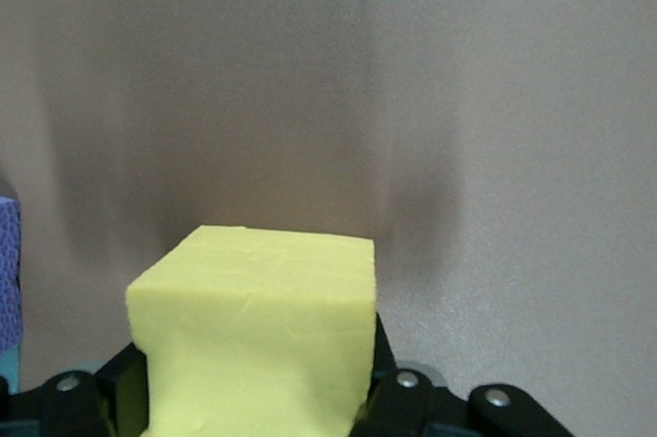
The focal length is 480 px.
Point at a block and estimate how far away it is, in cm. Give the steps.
Position in the image: (252, 322)
Endpoints: (135, 342), (373, 342)
Size in pixels = 373 − 135 = 238 px
Actual size ≈ 5.8 cm
Distance = focal length × actual size ÷ size in pixels = 480 × 5.8 ÷ 238 = 11.7 cm
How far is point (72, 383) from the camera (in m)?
0.110
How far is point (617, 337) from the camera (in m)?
0.161
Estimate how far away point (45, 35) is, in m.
0.172
